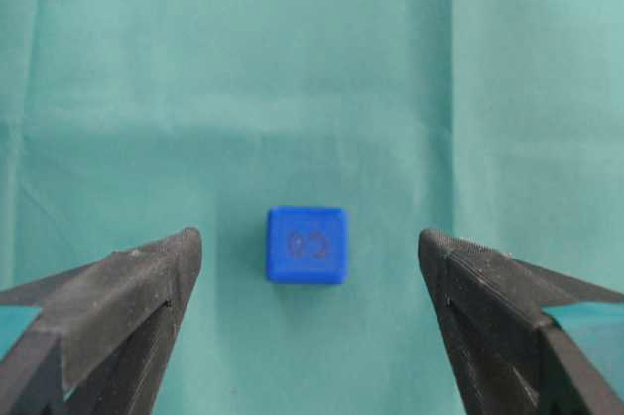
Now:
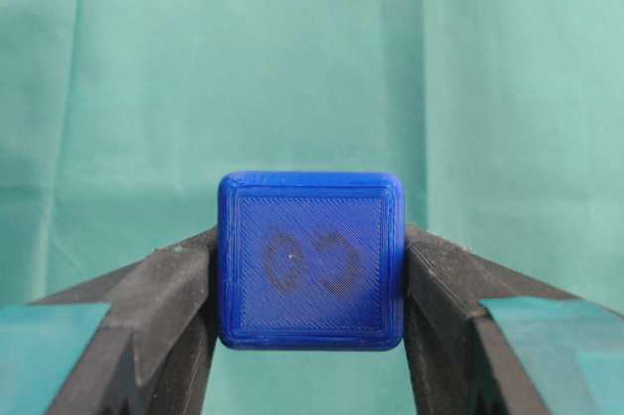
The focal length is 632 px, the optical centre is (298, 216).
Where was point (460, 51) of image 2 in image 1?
out of view
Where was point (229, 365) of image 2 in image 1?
[223, 328]
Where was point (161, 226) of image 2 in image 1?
[145, 168]
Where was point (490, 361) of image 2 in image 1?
on the gripper
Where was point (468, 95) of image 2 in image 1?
[502, 18]
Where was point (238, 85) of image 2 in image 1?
[234, 5]
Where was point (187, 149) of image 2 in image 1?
[174, 79]
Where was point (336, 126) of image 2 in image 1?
[348, 53]
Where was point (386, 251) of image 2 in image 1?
moved
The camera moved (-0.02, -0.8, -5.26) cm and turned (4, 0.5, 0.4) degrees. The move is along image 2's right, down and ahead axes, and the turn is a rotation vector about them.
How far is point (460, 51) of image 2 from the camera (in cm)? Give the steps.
Same point in image 1: out of view, so can't triangulate
Depth by eye ≈ 42.8 cm
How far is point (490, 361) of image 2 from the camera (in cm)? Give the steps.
Same point in image 1: it moves with the camera, so can't triangulate
Depth by eye ≈ 9.5 cm
